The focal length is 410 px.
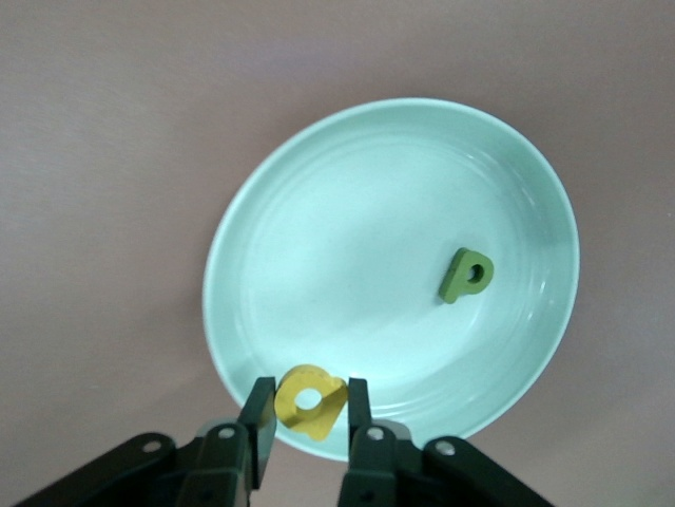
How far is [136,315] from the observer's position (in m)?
0.21

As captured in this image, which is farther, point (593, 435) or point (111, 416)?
point (593, 435)

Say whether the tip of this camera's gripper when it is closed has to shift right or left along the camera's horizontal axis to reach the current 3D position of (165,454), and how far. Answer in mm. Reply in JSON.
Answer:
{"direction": "left", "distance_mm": 36}

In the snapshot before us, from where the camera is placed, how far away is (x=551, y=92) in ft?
0.71

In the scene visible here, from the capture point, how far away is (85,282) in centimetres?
20.5

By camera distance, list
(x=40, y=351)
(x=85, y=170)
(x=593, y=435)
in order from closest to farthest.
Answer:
(x=85, y=170), (x=40, y=351), (x=593, y=435)

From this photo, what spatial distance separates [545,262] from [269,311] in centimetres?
15.5

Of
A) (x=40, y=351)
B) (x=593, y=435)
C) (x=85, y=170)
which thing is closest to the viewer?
(x=85, y=170)

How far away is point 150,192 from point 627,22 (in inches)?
10.19

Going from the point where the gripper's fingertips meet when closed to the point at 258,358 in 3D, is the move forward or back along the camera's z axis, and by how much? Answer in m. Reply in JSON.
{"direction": "forward", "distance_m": 0.057}

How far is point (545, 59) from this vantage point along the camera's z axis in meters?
0.21

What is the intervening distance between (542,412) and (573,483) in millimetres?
78

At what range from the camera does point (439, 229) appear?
22.3 cm

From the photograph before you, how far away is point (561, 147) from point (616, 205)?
5.4 cm

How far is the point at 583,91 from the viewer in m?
0.22

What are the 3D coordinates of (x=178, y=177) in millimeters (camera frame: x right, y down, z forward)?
(-78, -37, 197)

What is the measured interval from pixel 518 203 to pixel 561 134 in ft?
0.15

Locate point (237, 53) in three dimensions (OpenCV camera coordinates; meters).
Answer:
(-0.047, -0.093, 0.186)

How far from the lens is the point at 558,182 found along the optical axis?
0.663 feet

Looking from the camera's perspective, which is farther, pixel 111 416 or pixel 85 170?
pixel 111 416

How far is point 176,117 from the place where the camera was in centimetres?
19.0

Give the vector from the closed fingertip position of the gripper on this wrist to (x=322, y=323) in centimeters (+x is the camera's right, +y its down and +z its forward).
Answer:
(0.1, -2.2, 6.3)

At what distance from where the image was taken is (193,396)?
0.23m

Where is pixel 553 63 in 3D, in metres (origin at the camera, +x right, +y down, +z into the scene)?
(0.111, -0.100, 0.211)

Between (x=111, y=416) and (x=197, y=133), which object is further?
(x=111, y=416)

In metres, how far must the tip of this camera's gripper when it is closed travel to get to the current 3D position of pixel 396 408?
0.10

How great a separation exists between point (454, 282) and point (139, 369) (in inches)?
7.09
